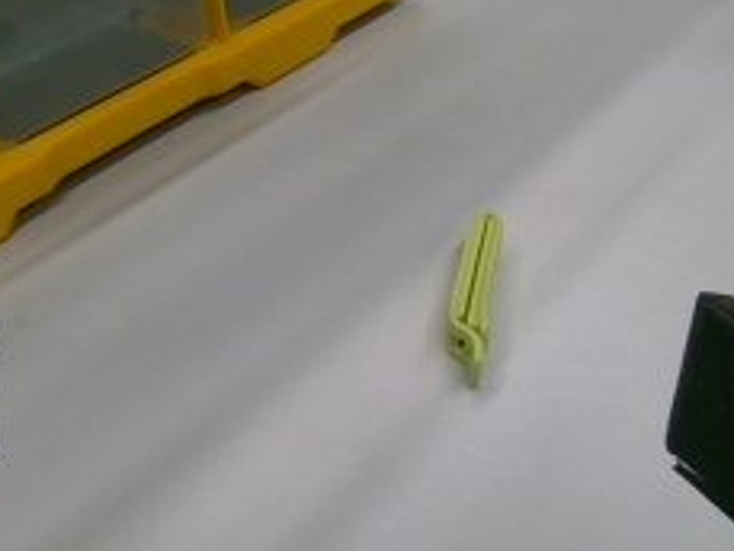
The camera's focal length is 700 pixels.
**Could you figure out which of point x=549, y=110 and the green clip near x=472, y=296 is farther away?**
point x=549, y=110

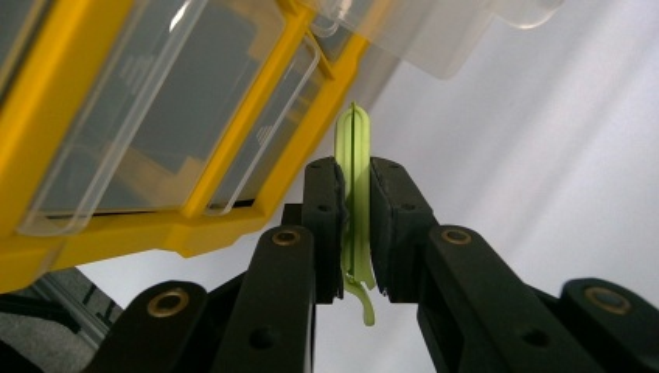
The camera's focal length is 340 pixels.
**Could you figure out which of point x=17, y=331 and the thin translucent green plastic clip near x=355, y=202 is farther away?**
point x=17, y=331

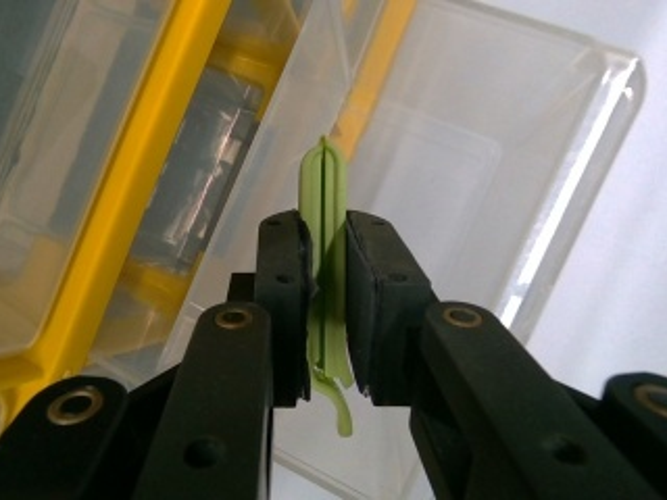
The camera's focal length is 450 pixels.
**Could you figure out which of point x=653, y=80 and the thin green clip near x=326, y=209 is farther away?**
point x=653, y=80

